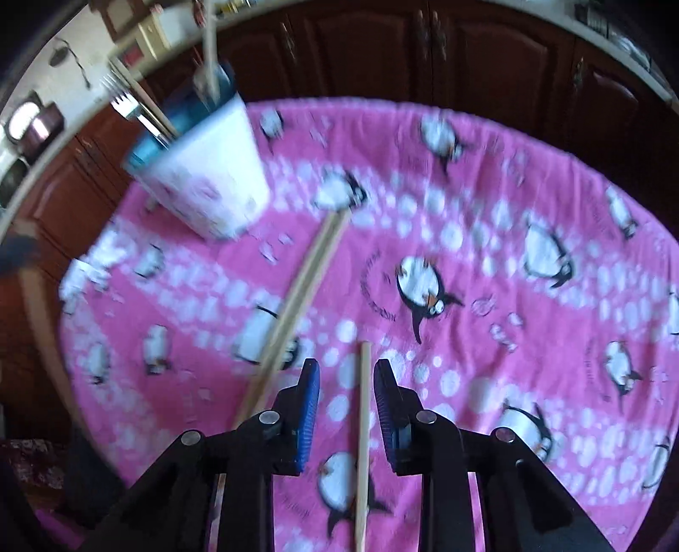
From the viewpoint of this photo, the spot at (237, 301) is 196 mm away.
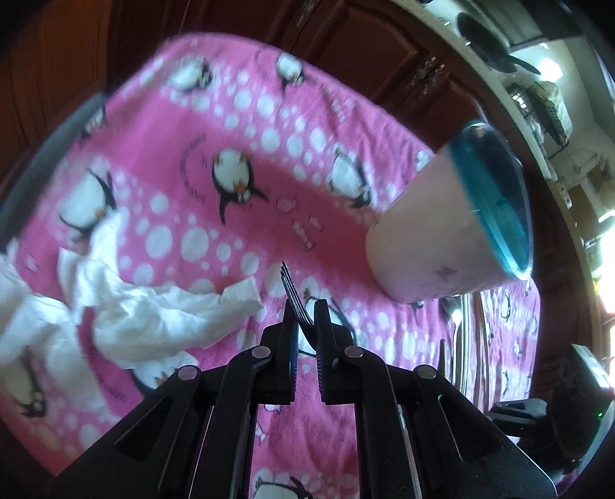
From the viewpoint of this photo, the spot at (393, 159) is 233 mm away.
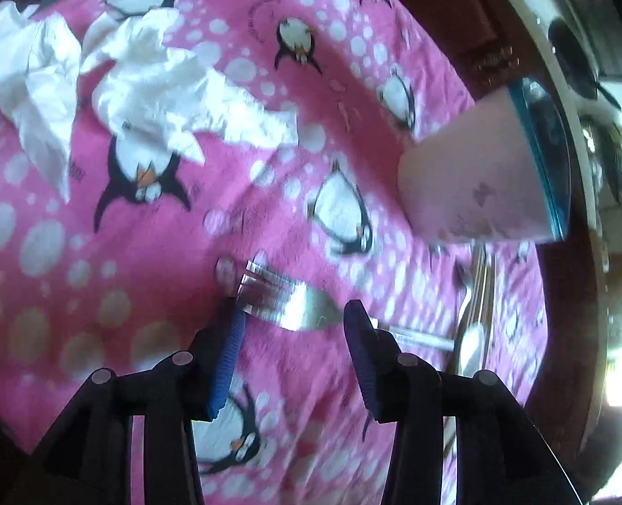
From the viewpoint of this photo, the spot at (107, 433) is 43 mm away.
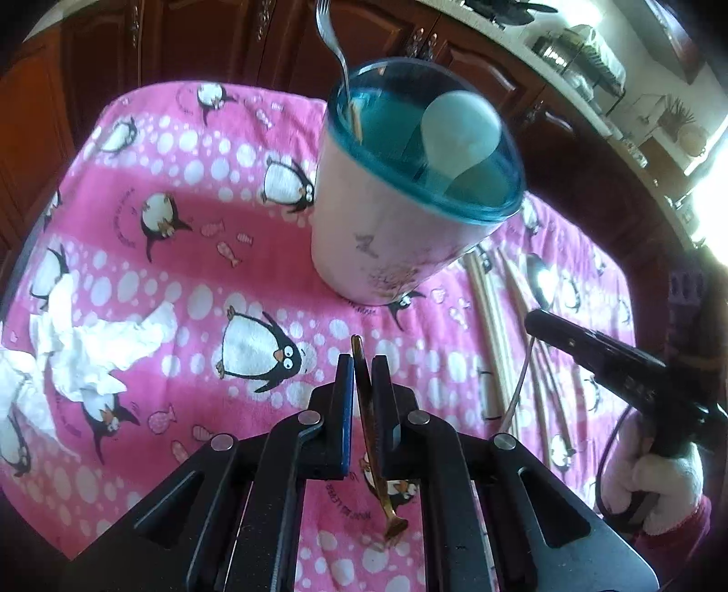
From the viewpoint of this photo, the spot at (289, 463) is 60 mm away.
